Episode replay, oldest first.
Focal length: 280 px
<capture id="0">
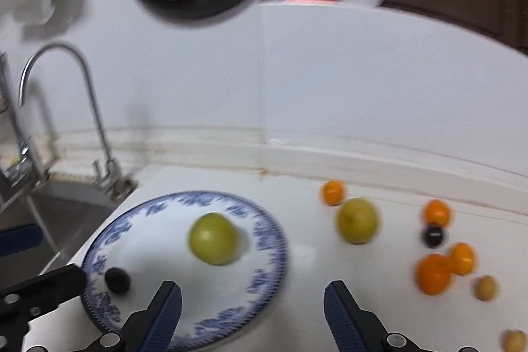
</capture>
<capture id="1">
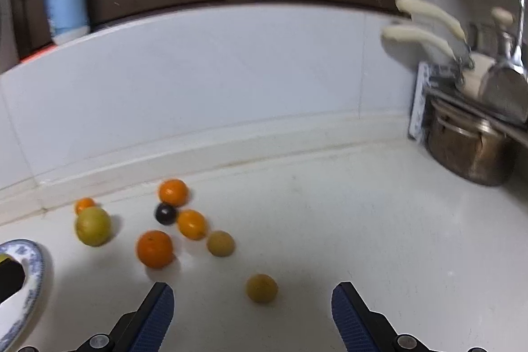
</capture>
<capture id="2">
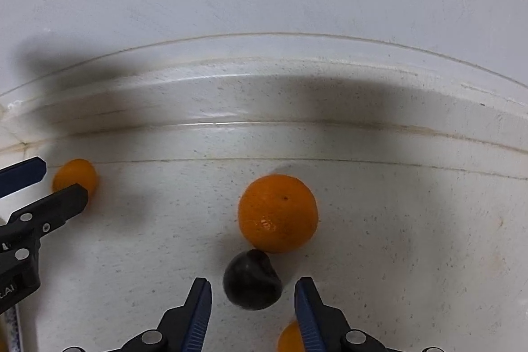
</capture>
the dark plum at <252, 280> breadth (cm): 2.7
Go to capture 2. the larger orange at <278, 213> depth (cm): 12.7
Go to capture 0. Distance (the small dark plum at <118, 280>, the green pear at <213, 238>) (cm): 10.2
